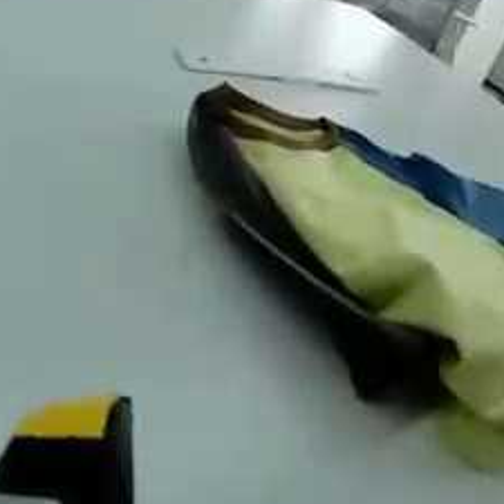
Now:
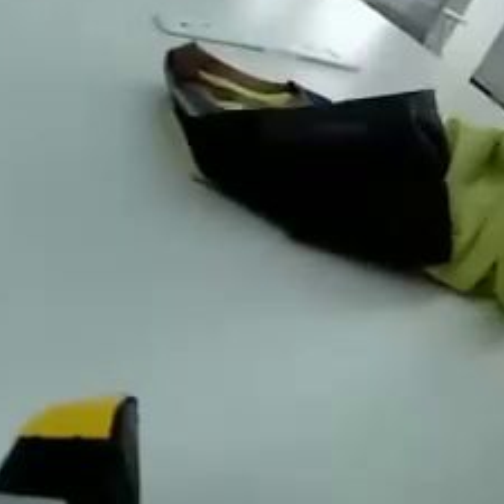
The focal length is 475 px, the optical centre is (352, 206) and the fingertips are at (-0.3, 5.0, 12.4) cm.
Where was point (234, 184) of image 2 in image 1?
[265, 226]
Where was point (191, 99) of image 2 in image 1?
[220, 140]
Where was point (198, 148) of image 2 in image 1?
[226, 192]
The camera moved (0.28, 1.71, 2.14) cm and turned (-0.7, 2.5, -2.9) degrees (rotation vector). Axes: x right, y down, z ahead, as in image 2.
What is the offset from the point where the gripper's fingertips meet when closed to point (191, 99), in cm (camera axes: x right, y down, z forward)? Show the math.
Same point in image 1: (220, 140)
Lens distortion: too large to triangulate
Estimated depth ≈ 30.9 cm
Right of the camera ≈ -11.1 cm
Down from the camera ≈ -7.4 cm
Offset = (right, down, depth) - fingertips = (-11.1, -7.4, 30.9) - (-0.3, 5.0, 12.4) = (-10.8, -12.4, 18.5) cm
Would closing now pinch that exact spot? no
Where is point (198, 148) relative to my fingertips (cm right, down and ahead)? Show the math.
Same point in image 1: (226, 192)
Lens distortion: small
With the camera's turn undone = (226, 192) rotated by (0.7, -2.5, 2.9) degrees = (205, 179)
Disparity in y = 179 - 148 = 31 px
Pixels from centre = 179 - 206 = -27 px
Depth = (focal length × move down - pixels from centre × move ahead) / disparity = (475 × 1.71 - (-27) × 2.14) / 31 = (812.25 - (-57.78)) / 31 = 870.03 / 31 = 28.1 cm
Right of the camera ≈ -9.5 cm
Down from the camera ≈ -3.5 cm
Offset = (right, down, depth) - fingertips = (-9.5, -3.5, 28.1) - (-0.3, 5.0, 12.4) = (-9.2, -8.5, 15.7) cm
Would closing now pinch that exact spot? no
